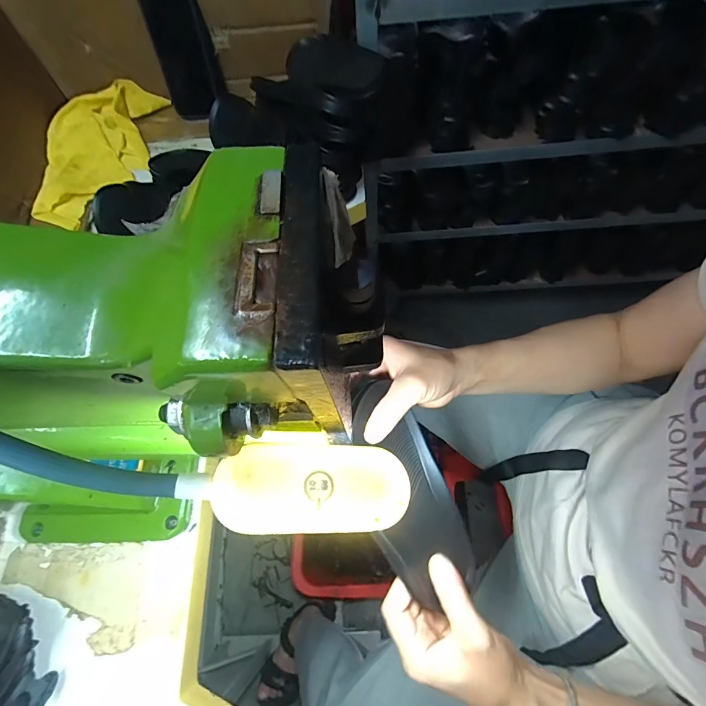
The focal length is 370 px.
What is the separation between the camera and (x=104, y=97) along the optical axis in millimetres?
676

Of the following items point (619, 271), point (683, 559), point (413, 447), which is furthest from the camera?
point (619, 271)

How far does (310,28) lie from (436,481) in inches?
28.55

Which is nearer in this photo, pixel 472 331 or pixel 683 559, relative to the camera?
pixel 683 559

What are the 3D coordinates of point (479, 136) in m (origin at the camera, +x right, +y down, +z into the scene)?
(0.252, -0.431, 0.731)

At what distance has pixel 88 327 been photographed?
0.116 m

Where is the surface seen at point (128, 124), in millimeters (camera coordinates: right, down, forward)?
(-408, -416, 667)

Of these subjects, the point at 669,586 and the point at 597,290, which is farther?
the point at 597,290

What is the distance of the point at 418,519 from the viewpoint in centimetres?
29.1

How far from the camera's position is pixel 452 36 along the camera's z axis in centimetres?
61.9

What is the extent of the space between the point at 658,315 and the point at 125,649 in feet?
1.990

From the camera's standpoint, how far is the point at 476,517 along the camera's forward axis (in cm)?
102.5

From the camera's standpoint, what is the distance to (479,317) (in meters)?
1.287

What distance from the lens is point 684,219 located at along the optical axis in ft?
2.932

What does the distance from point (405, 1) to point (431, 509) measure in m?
0.657

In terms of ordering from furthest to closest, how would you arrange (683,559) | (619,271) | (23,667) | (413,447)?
1. (619,271)
2. (23,667)
3. (413,447)
4. (683,559)

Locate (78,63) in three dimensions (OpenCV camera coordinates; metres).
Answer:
(-0.496, -0.521, 0.660)

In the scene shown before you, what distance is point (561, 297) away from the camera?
1221mm

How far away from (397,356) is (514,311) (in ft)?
3.610

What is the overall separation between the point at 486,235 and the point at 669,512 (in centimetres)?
82.5

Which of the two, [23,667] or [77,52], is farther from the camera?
[77,52]

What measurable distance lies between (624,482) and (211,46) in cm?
85.7

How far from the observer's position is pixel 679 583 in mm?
214
